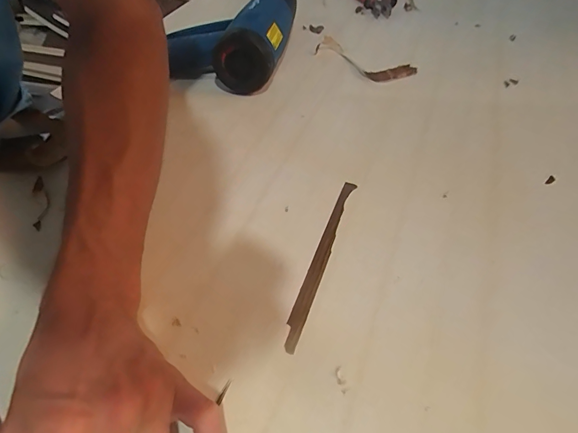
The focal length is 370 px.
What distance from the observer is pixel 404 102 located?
0.431 m

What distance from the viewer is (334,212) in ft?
1.058

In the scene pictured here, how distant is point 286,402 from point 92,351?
11.5 centimetres

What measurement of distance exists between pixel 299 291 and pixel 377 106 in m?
0.260

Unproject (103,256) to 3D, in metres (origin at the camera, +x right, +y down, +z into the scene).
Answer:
(-0.117, 0.025, 0.228)

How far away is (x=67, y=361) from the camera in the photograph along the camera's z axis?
0.184 meters

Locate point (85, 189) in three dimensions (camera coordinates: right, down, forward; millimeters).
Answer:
(-131, -18, 233)

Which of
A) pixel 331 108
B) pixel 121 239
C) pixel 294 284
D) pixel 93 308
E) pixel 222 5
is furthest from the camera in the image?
pixel 222 5

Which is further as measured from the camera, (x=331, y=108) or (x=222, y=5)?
(x=222, y=5)

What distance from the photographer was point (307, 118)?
16.39 inches

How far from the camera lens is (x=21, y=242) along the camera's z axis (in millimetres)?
307

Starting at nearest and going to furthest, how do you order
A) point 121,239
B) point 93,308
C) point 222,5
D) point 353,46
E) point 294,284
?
1. point 93,308
2. point 121,239
3. point 294,284
4. point 353,46
5. point 222,5

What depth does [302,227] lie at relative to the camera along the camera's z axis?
1.024 feet

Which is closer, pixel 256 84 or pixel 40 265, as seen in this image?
pixel 40 265

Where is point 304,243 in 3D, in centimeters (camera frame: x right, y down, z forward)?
(1.3, 2.2, 30.2)

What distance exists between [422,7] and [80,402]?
73.3 centimetres

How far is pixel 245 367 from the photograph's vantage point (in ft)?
0.770

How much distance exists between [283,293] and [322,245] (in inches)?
2.11

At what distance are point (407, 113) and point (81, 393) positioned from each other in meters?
0.391

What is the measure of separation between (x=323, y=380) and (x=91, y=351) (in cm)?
13.6

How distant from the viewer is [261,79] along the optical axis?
0.421 metres

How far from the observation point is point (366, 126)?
1.325 ft

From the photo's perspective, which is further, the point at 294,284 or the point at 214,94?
the point at 214,94
